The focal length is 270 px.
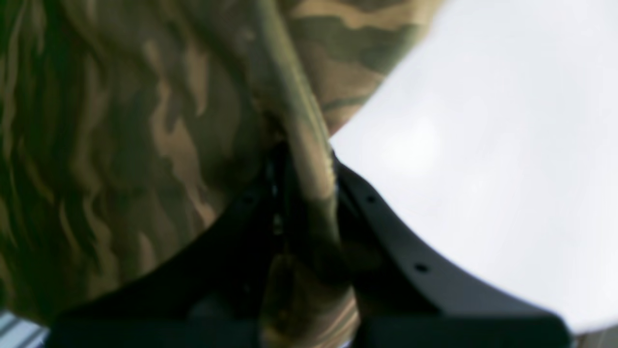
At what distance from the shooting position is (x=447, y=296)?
5.0cm

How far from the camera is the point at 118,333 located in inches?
1.46

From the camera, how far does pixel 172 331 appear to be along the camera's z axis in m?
0.037

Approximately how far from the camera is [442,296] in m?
0.050
